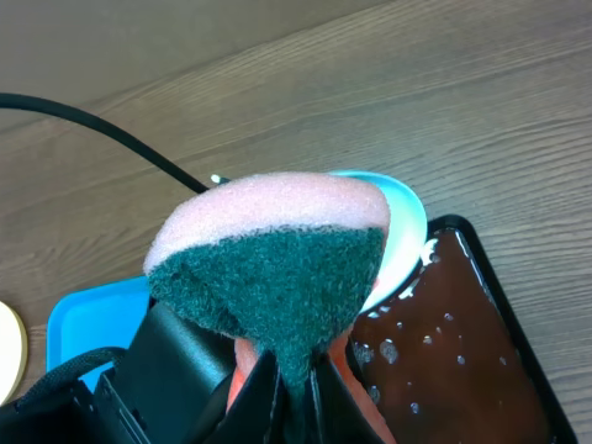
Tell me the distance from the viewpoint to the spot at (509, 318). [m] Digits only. 0.433
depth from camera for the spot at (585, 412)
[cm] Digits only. 41.3
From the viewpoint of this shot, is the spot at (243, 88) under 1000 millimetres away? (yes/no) yes
